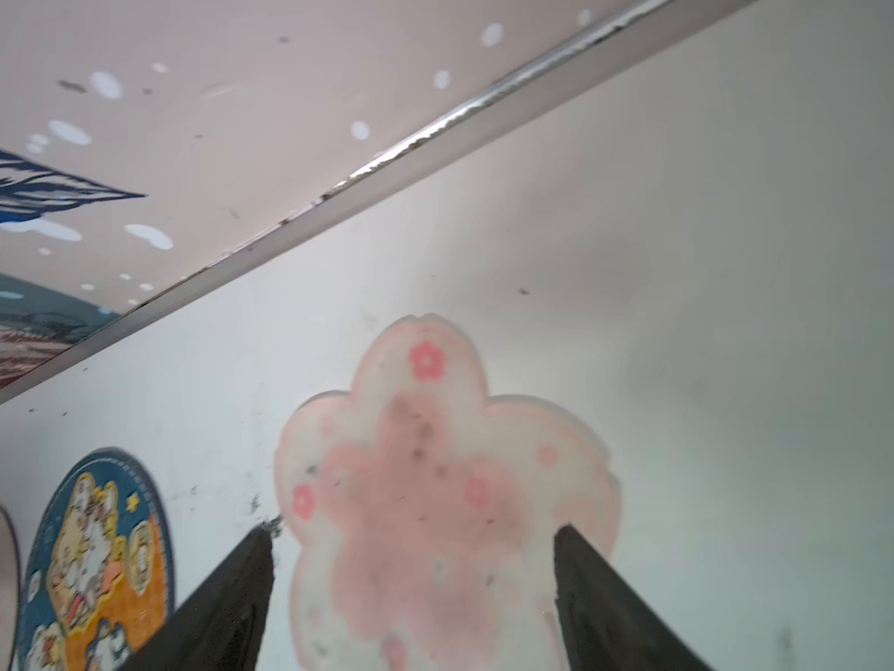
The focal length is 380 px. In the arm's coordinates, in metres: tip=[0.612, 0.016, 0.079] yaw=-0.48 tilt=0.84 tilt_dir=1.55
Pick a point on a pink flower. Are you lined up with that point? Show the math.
Pink flower: pixel (413, 530)
Going straight down, the gripper lands at: (481, 510)
Offset right in the image ≈ -0.031 m
Offset up in the image ≈ -0.009 m
Image right, in the arm's axes = (cos(yaw), sin(yaw)) = (cos(-0.48), sin(-0.48)) = (0.887, -0.462)
Image up, in the arm's axes = (-sin(yaw), cos(yaw)) = (0.462, 0.887)
Move = offset right × image right + offset up × image up = -0.031 × (0.887, -0.462) + (-0.009) × (0.462, 0.887) = (-0.032, 0.006) m
Target = tip + move = (0.612, 0.016) + (-0.032, 0.006) = (0.580, 0.022) m
Length of the move = √((-0.032)² + 0.006²) = 0.033 m
Lined up (within 0.02 m)? 0.033 ≥ 0.02, so no
